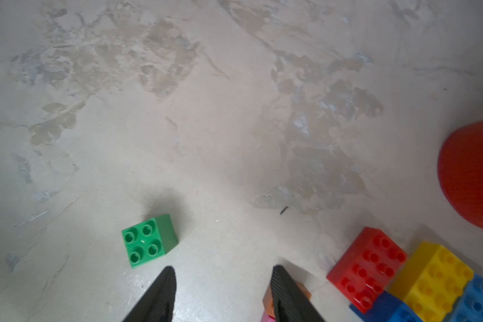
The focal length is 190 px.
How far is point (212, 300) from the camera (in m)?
0.196
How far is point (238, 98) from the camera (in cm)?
22.5
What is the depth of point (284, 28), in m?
0.235
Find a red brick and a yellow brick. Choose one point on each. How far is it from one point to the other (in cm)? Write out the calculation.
Red brick: pixel (368, 266), depth: about 17.4 cm
Yellow brick: pixel (433, 282), depth: about 16.9 cm
Difference across the image: about 5.5 cm
Depth difference = 17.4 - 16.9 = 0.5 cm
Total distance = sqrt(difference across the image^2 + depth difference^2) = sqrt(5.5^2 + 0.5^2) = 5.5 cm
